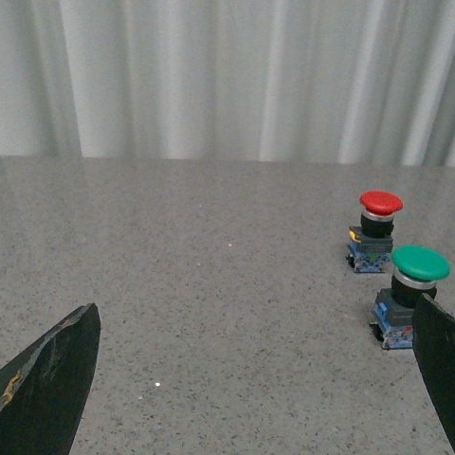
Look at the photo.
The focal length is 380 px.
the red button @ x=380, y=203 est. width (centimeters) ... 4
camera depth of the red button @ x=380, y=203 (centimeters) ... 35
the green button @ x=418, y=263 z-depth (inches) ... 10
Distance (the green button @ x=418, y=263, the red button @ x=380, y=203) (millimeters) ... 96
